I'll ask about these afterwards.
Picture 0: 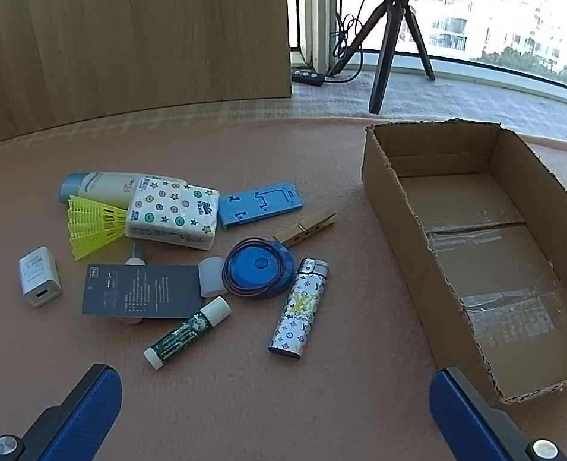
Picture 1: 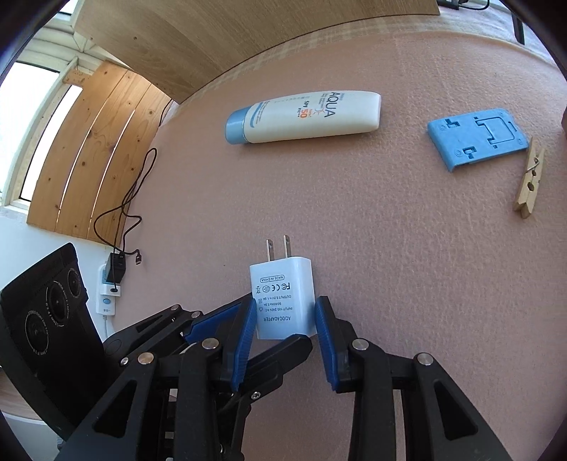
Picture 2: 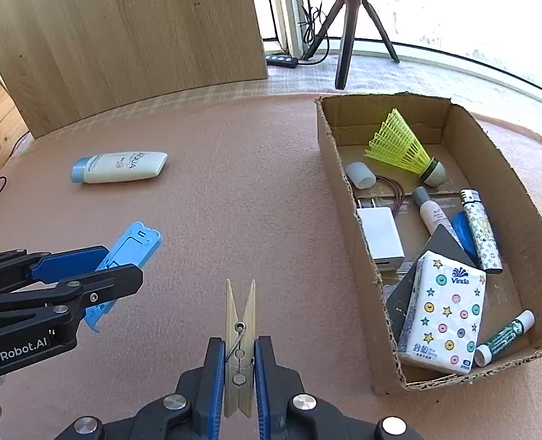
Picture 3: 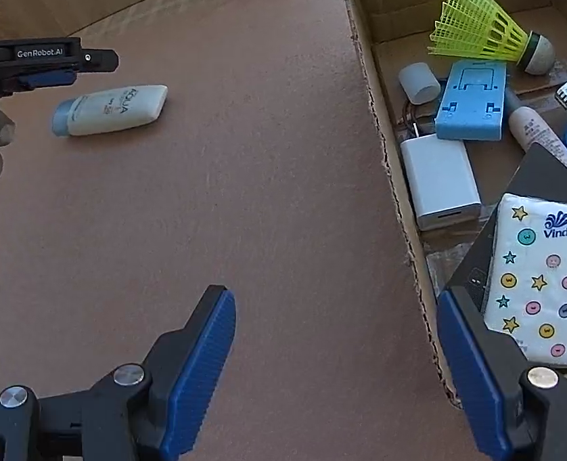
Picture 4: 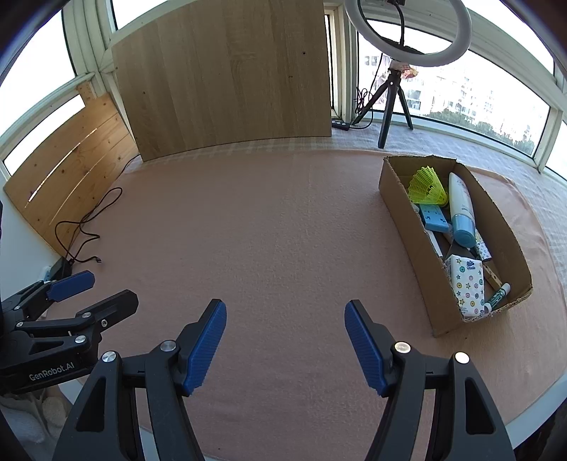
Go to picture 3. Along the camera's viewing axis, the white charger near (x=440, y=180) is 201mm out.
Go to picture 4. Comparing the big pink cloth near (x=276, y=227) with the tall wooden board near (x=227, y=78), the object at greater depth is the tall wooden board.
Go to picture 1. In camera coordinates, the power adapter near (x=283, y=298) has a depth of 116mm.
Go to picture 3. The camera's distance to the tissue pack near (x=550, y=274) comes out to 152mm.
